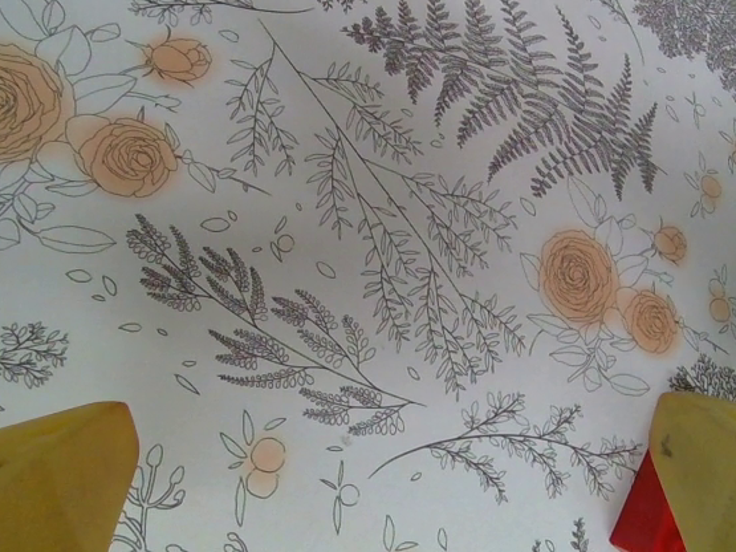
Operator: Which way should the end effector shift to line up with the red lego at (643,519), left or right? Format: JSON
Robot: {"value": "right"}
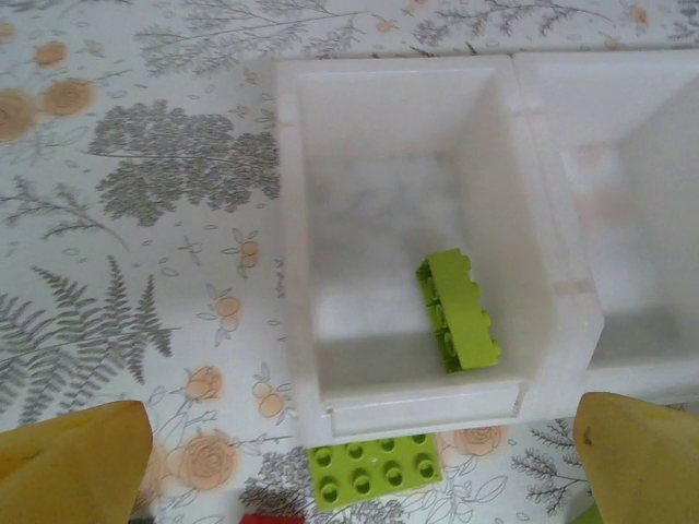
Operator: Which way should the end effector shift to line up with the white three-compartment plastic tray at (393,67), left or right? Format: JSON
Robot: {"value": "right"}
